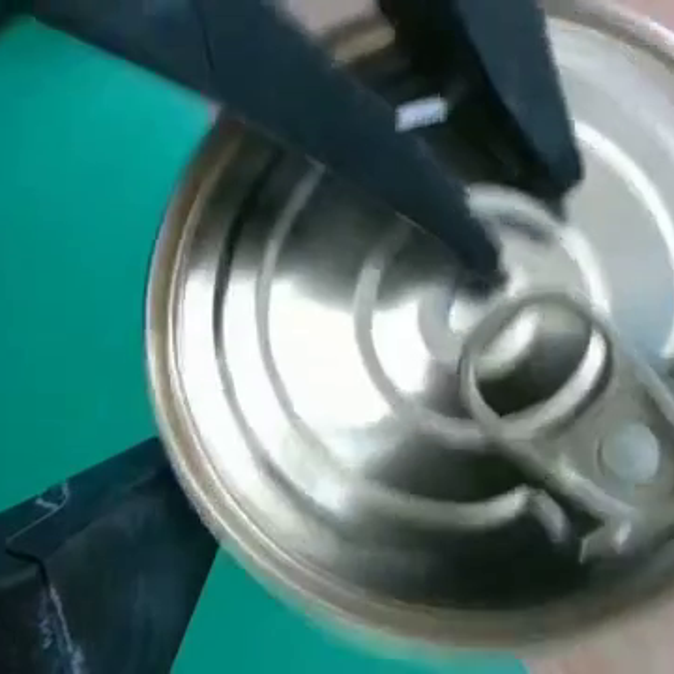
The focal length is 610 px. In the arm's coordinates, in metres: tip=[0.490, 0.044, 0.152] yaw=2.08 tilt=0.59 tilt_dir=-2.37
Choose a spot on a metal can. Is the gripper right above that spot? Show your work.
Metal can: pixel (315, 307)
Where the gripper would land: (483, 441)
Gap right in the image ≈ -0.019 m
Gap up in the image ≈ 0.017 m
Image right, in the arm's axes = (cos(yaw), sin(yaw)) = (cos(2.08), sin(2.08)) = (-0.487, 0.873)
Image up, in the arm's axes = (-sin(yaw), cos(yaw)) = (-0.873, -0.487)
Move = gap right · image right + gap up · image up = -0.019 · (-0.487, 0.873) + 0.017 · (-0.873, -0.487) = (-0.006, -0.025) m
New position = tip + move = (0.490, 0.044) + (-0.006, -0.025) = (0.484, 0.019) m
Distance to move = √((-0.006)² + (-0.025)²) = 0.026 m
Lined up (within 0.02 m)? 0.026 ≥ 0.02, so no
